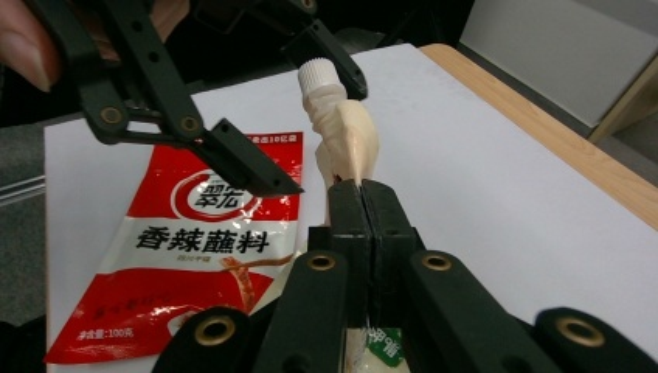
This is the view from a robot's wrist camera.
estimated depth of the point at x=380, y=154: 36.9 cm
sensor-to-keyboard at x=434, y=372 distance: Not in this picture
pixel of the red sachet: x=202, y=249
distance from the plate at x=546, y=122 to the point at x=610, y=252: Not found
